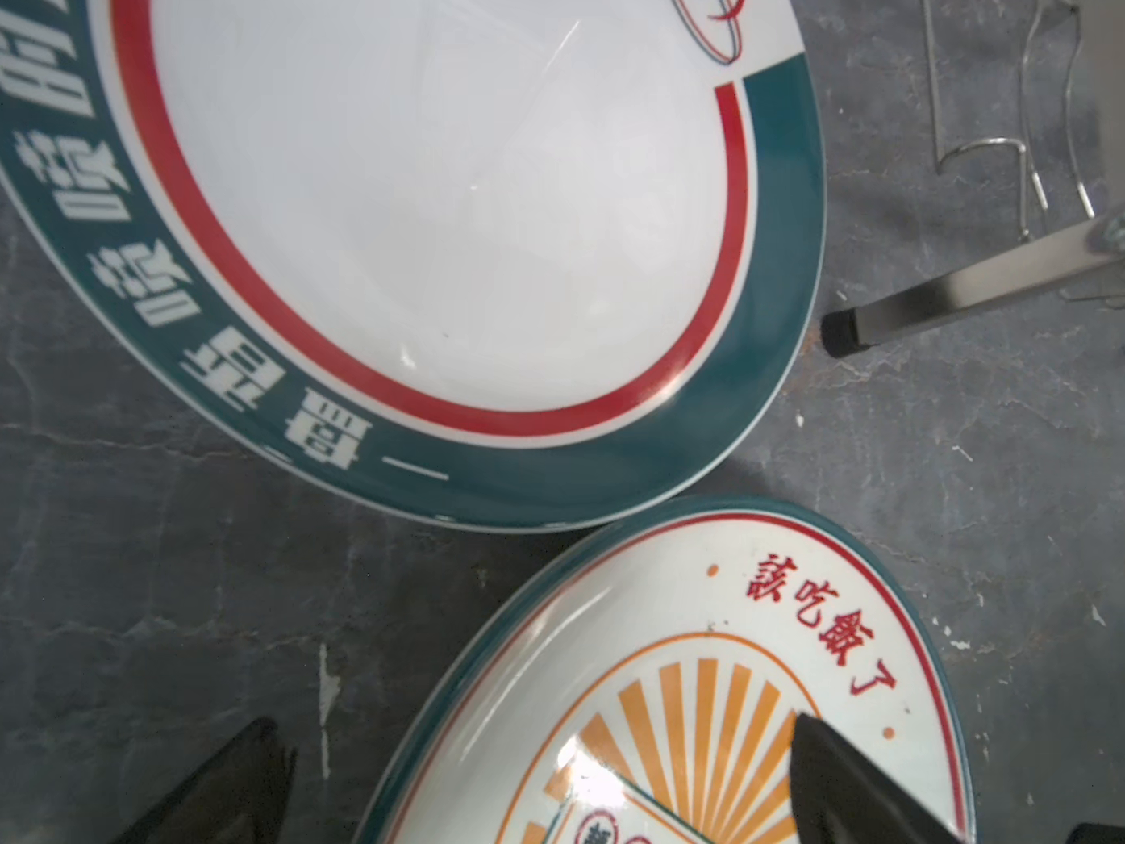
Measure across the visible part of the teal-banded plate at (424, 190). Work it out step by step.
Real span ≈ 18.2 cm
Edge pixels: (36, 235), (822, 235)
Span in pixels = 822 - 36 = 786 px
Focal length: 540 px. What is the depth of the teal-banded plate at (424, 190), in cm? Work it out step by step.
Distance from the camera = focal length · real span / span in pixels = 540 · 18.2 / 786 = 12.5 cm
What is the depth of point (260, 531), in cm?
11.2
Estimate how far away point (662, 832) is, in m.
0.142
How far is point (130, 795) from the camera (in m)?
0.099
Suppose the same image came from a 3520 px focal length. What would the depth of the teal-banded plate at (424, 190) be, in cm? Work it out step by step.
Distance from the camera = focal length · real span / span in pixels = 3520 · 18.2 / 786 = 81.5 cm
